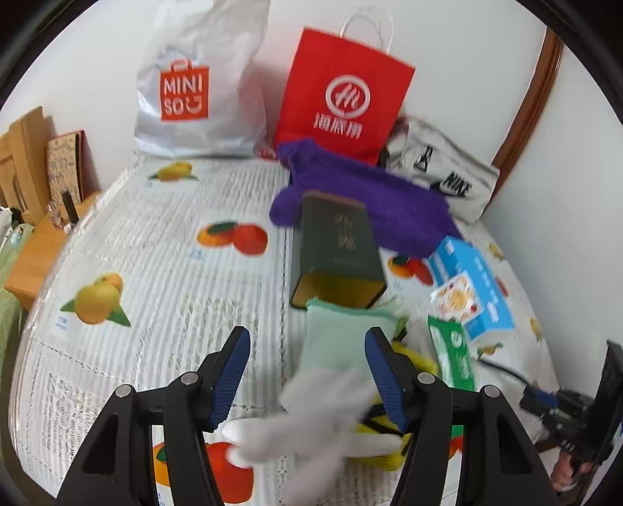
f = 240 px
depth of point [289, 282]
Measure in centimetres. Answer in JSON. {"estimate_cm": 25.2}
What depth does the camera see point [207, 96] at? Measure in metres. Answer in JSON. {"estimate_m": 0.258}
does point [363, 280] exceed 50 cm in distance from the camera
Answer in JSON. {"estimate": false}
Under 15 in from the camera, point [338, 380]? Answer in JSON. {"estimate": true}
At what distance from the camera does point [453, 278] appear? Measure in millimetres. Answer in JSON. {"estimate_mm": 279}
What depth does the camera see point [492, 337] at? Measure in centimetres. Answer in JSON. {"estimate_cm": 23.4}
